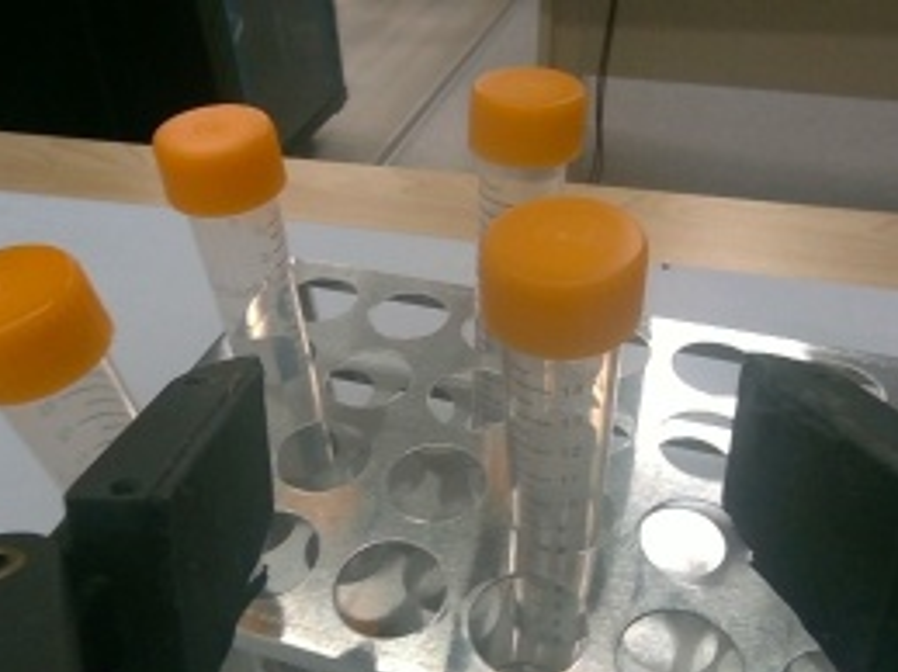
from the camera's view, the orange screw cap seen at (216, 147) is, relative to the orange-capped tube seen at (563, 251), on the left.
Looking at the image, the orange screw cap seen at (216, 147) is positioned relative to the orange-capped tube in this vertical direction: up.
